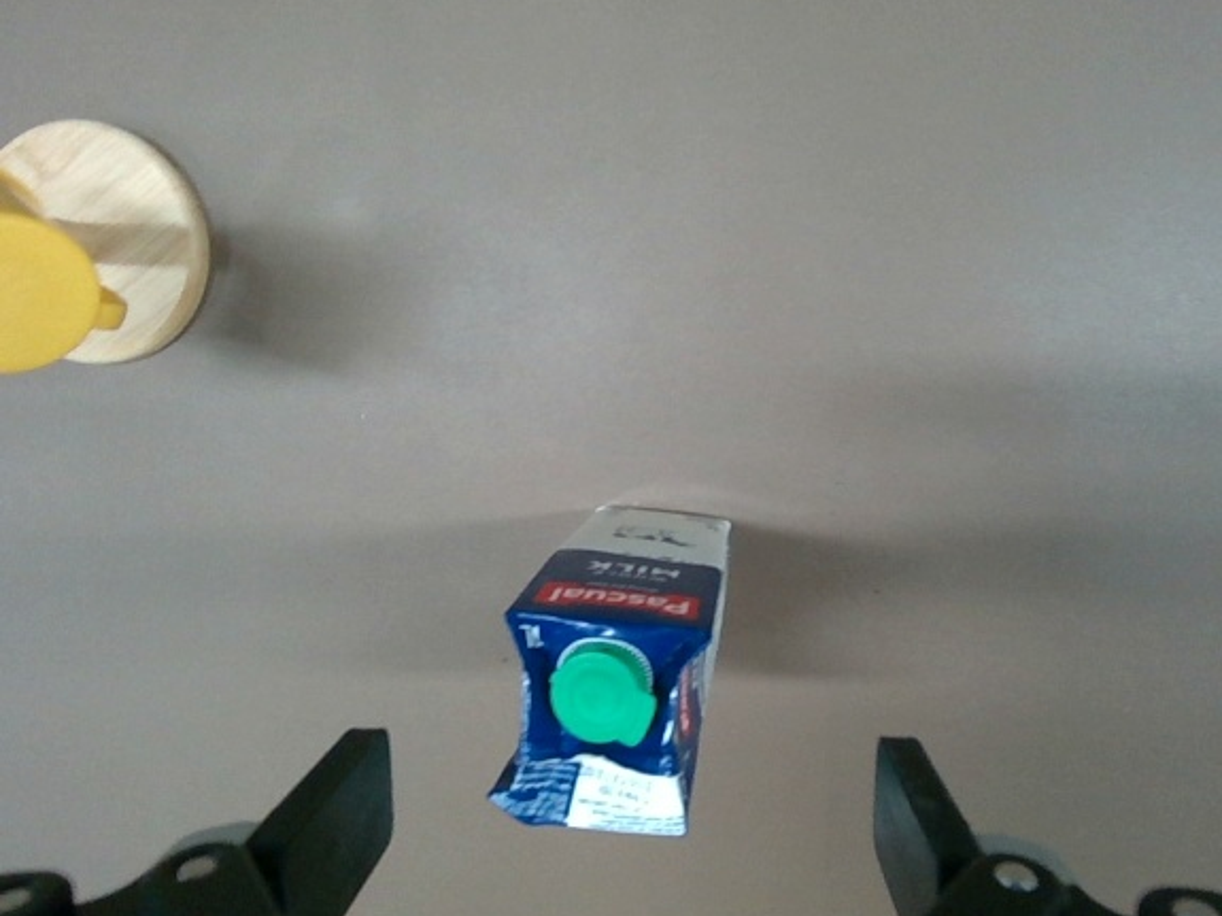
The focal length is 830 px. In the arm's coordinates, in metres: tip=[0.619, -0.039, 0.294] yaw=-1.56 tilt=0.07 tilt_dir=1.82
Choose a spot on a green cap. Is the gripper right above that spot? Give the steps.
Green cap: at (613, 674)
Going straight down, the gripper lands at: (683, 607)
Offset right in the picture ≈ -0.020 m
Offset up in the picture ≈ -0.015 m
Picture right, in the arm's axes = (cos(yaw), sin(yaw)) = (cos(-1.56), sin(-1.56)) = (0.011, -1.000)
Picture up, in the arm's axes = (-sin(yaw), cos(yaw)) = (1.000, 0.011)
Move = offset right × picture right + offset up × picture up = -0.020 × (0.011, -1.000) + (-0.015) × (1.000, 0.011) = (-0.015, 0.020) m
Goal = tip + move = (0.619, -0.039) + (-0.015, 0.020) = (0.604, -0.019) m
Length of the move = √((-0.015)² + 0.020²) = 0.025 m
Lined up (within 0.02 m)? 0.025 ≥ 0.02, so no
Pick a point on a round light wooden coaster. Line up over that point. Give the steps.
Round light wooden coaster: at (154, 251)
Going straight down, the gripper lands at: (683, 607)
Offset right in the picture ≈ -0.298 m
Offset up in the picture ≈ 0.156 m
Picture right, in the arm's axes = (cos(yaw), sin(yaw)) = (cos(-1.56), sin(-1.56)) = (0.011, -1.000)
Picture up, in the arm's axes = (-sin(yaw), cos(yaw)) = (1.000, 0.011)
Move = offset right × picture right + offset up × picture up = -0.298 × (0.011, -1.000) + 0.156 × (1.000, 0.011) = (0.153, 0.300) m
Goal = tip + move = (0.619, -0.039) + (0.153, 0.300) = (0.772, 0.261) m
Length of the move = √(0.153² + 0.300²) = 0.337 m
Lined up to begin with (within 0.02 m)? 0.337 ≥ 0.02, so no
